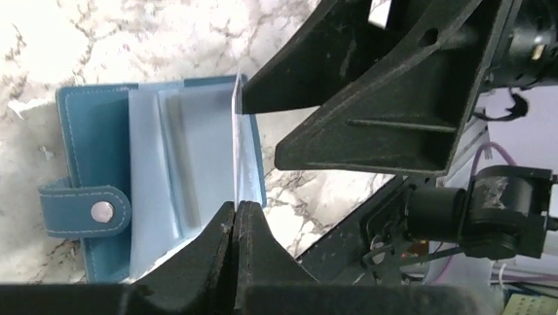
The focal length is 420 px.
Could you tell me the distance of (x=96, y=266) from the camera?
0.199 m

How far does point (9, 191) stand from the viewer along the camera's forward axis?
0.651 ft

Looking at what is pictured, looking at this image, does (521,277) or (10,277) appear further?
(521,277)

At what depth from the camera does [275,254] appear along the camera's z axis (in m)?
0.095

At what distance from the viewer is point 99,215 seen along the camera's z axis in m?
0.174

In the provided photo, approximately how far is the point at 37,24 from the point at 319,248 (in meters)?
0.284

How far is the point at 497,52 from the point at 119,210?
190mm

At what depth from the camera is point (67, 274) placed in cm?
21.9

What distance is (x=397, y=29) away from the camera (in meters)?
0.231

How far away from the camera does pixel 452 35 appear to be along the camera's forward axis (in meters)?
0.177

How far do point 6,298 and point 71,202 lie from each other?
0.511ft

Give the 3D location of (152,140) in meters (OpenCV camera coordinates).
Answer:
(-0.071, -0.010, 0.232)

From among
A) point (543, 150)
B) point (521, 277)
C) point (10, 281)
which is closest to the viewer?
point (10, 281)

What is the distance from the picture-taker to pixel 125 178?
0.694 feet

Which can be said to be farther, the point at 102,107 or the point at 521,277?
the point at 521,277

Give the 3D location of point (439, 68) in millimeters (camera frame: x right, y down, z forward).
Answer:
(71, -40, 190)

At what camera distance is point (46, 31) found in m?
0.212

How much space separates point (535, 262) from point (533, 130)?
0.713 feet

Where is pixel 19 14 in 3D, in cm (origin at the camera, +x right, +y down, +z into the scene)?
(-12.9, -7.2, 20.3)

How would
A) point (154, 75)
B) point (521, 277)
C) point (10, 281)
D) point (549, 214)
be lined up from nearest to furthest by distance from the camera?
point (10, 281), point (154, 75), point (549, 214), point (521, 277)

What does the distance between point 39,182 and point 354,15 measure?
0.626 ft

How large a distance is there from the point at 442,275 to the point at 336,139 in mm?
470

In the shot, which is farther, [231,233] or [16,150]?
[16,150]
